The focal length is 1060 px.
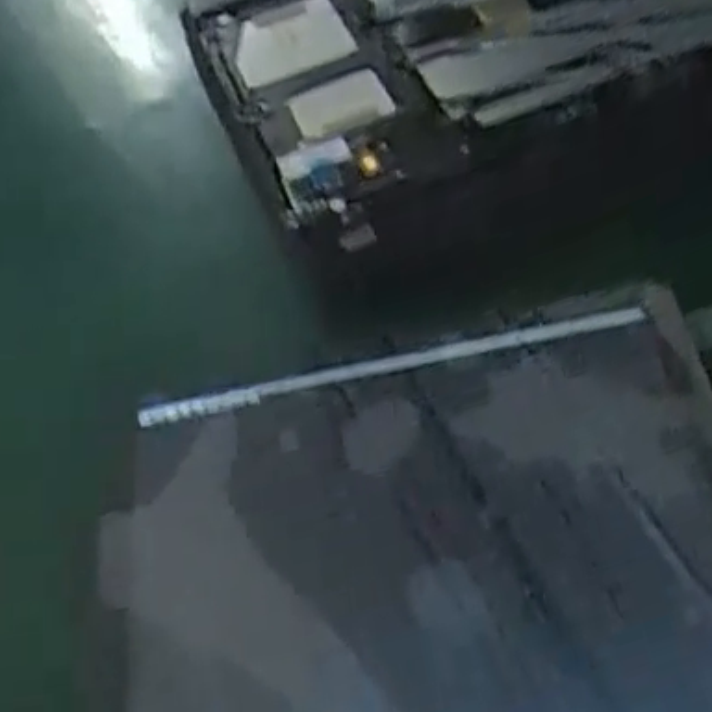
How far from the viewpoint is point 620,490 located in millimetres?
243

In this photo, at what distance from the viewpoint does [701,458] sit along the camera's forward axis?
0.792ft

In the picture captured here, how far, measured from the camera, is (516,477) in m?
0.248

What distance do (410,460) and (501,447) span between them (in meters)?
0.022

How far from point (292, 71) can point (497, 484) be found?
0.617ft

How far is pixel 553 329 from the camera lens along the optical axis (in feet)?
0.891

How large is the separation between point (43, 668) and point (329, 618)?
0.069m

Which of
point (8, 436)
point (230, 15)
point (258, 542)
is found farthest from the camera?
point (230, 15)

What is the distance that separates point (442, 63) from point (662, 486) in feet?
0.584

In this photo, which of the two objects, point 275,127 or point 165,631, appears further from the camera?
point 275,127

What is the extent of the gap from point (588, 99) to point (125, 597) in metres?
0.207

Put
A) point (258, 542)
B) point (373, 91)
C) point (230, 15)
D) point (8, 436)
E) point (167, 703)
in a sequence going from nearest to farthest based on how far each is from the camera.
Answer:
point (167, 703) < point (258, 542) < point (8, 436) < point (373, 91) < point (230, 15)

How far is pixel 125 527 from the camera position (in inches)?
10.36

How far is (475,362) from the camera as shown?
0.896 feet

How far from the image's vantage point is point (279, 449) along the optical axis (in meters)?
0.267

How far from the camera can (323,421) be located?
27.0 cm

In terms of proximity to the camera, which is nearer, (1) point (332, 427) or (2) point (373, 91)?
(1) point (332, 427)

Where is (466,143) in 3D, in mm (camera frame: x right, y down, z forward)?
(34, -66, 330)

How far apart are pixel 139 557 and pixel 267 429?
45 millimetres

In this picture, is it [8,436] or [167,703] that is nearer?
[167,703]

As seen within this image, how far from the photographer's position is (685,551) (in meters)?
0.234

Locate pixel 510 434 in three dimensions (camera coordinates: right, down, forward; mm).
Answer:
(37, 19, 254)

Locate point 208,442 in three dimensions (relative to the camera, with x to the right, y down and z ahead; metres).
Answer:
(-0.038, 0.022, 0.273)
